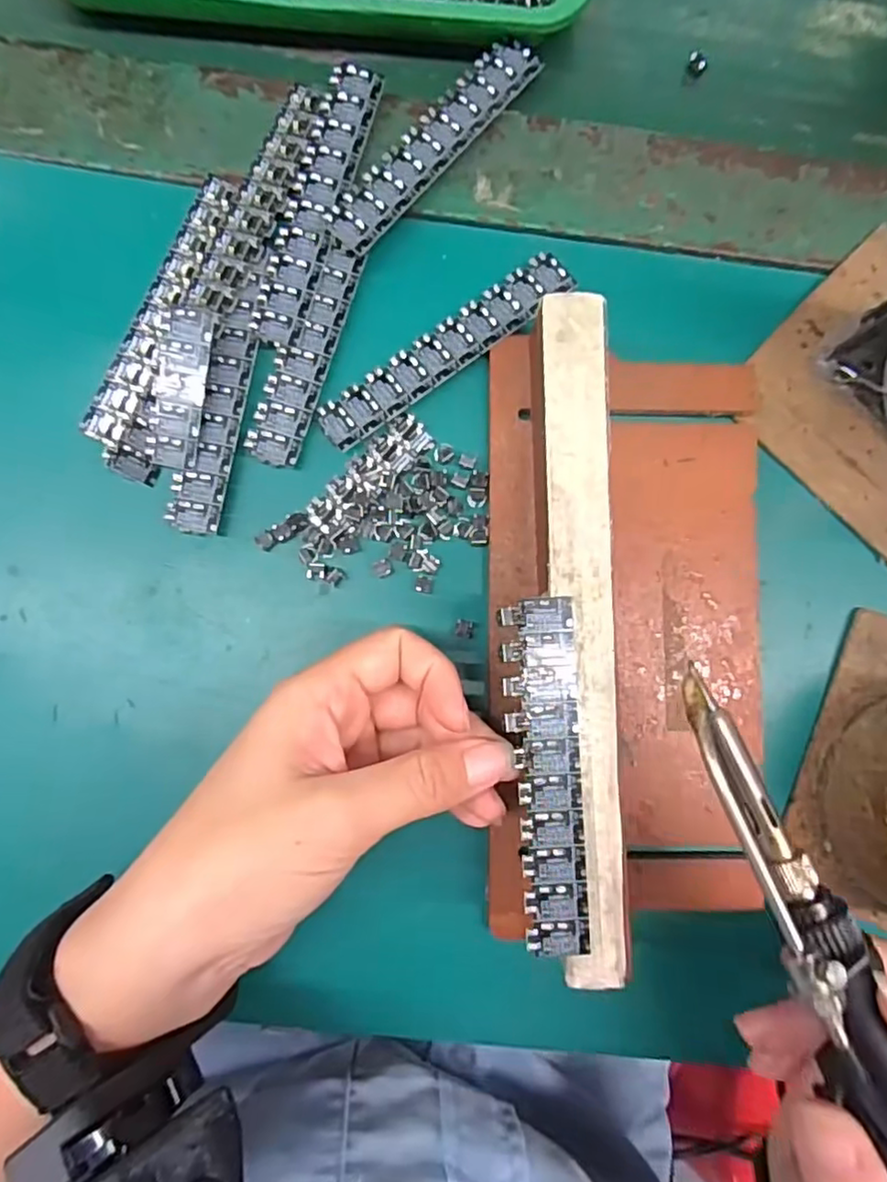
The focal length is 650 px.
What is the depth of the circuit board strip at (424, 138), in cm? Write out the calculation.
Edges: (526, 47), (333, 248)
True size ≈ 10.5 cm
Apparent size = √((526 - 333)² + (248 - 47)²) = 279 px
Depth = focal length × true size / apparent size = 650 × 10.5 / 279 = 24.5 cm
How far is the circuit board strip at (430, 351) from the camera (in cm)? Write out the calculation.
Edges: (325, 437), (564, 266)
True size ≈ 11.1 cm
Apparent size = √((564 - 325)² + (437 - 266)²) = 294 px
Depth = focal length × true size / apparent size = 650 × 11.1 / 294 = 24.5 cm
